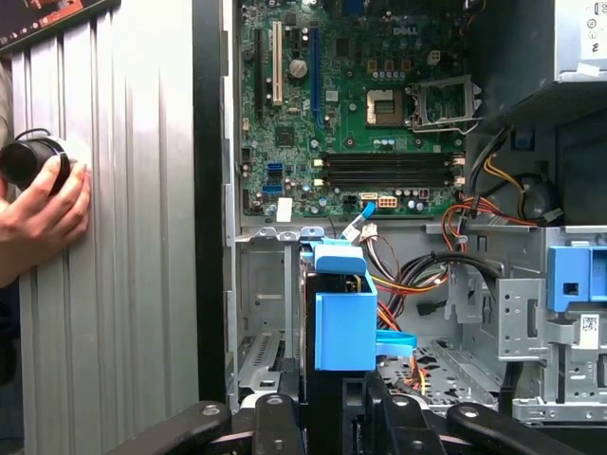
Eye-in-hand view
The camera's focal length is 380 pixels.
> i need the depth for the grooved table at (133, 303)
About 44.2 centimetres
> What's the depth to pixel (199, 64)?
About 25.7 centimetres
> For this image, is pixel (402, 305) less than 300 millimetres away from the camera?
No
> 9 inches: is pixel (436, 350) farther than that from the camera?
Yes
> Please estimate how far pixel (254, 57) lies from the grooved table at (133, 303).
About 31.5 centimetres
